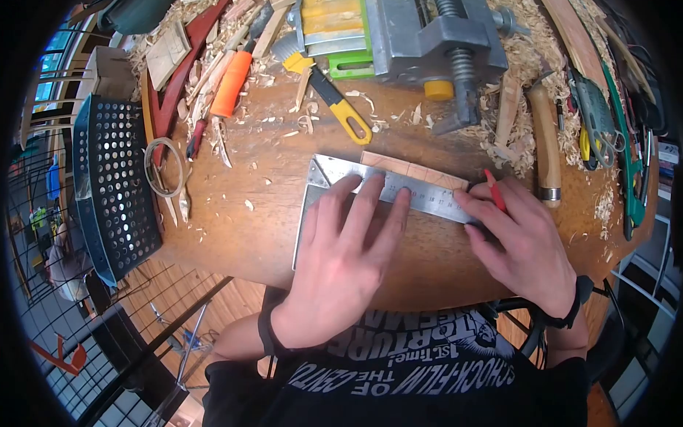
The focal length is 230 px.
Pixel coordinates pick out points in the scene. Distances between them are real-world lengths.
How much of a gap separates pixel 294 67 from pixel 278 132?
7.4 centimetres

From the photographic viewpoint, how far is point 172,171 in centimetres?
25.6

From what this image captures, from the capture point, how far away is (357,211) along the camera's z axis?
0.525 ft

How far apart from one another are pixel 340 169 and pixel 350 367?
213mm

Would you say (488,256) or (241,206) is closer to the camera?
(488,256)

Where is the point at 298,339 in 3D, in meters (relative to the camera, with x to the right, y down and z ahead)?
(-0.040, 0.117, 0.182)

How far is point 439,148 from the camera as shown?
0.656ft

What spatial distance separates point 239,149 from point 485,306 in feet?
1.430

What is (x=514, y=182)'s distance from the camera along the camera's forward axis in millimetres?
152

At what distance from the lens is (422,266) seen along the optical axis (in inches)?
9.23

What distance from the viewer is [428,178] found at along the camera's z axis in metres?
0.198

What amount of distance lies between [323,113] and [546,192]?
254 mm

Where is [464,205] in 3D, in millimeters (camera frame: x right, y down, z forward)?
(109, -7, 178)

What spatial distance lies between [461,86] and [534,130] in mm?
173

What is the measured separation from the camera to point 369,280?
0.155 meters

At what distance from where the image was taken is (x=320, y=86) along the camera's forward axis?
199mm

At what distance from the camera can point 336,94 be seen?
0.199m

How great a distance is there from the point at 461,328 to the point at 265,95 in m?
0.352

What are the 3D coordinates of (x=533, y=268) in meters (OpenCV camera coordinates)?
(0.150, 0.043, 0.124)
